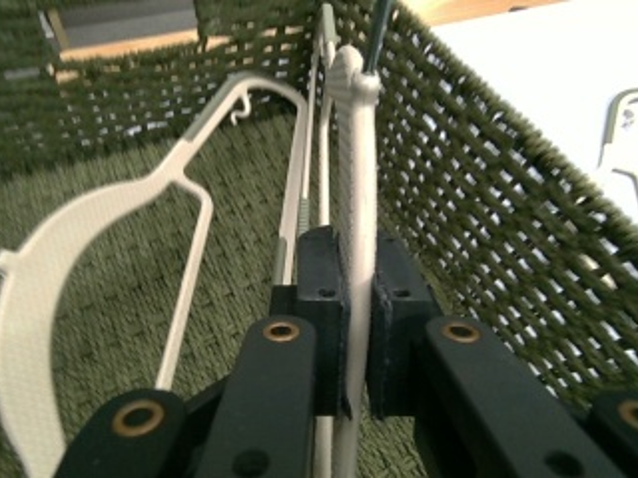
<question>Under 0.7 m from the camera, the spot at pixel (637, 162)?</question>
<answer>yes</answer>
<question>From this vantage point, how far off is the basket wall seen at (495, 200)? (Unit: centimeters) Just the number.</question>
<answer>21.2</answer>
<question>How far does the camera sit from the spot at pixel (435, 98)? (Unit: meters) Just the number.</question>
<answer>0.225</answer>
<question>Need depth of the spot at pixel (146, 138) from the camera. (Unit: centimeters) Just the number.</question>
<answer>29.5</answer>
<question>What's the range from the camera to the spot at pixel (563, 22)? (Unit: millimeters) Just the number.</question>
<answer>513</answer>
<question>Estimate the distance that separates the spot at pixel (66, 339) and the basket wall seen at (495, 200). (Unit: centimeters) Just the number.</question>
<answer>22.7</answer>
